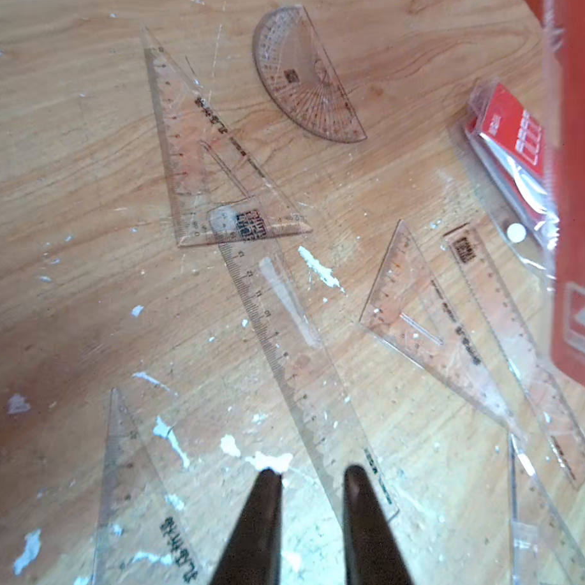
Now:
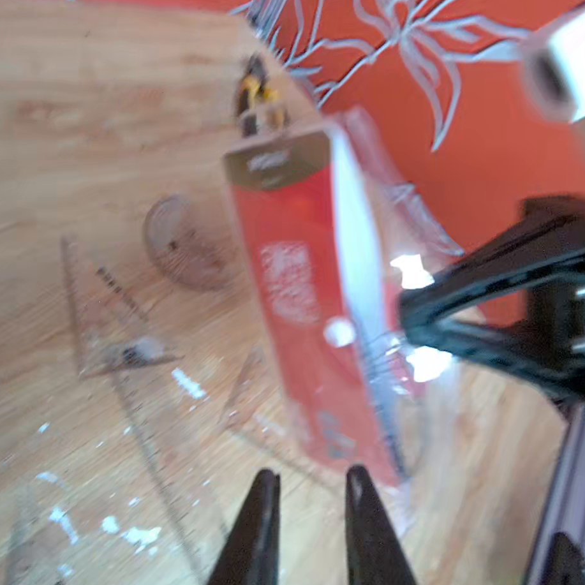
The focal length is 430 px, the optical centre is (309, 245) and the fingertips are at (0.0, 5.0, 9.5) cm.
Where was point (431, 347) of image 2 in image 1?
out of view
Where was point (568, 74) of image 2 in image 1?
out of view
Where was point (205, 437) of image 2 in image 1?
[343, 340]
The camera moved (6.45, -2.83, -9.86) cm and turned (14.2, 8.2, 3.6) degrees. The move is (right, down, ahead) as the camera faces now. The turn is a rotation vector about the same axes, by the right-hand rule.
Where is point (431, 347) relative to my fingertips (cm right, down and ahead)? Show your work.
Match in image 1: out of view, so can't triangulate
Depth by eye ~ 18.0 cm
Right of the camera ~ 5.1 cm
Down from the camera ~ 4.0 cm
Offset = (right, down, depth) - fingertips = (5.1, 4.0, 18.0) - (0.0, 5.0, 9.5) = (5.1, -1.0, 8.5) cm
Between the fingers? no
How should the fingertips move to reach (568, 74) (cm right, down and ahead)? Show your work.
Match in image 1: out of view, so can't triangulate
Depth by eye ~ 14.8 cm
Right of the camera ~ 8.9 cm
Down from the camera ~ -5.5 cm
Offset = (right, down, depth) - fingertips = (8.9, -5.5, 14.8) - (0.0, 5.0, 9.5) = (8.9, -10.5, 5.3) cm
Between the fingers? no
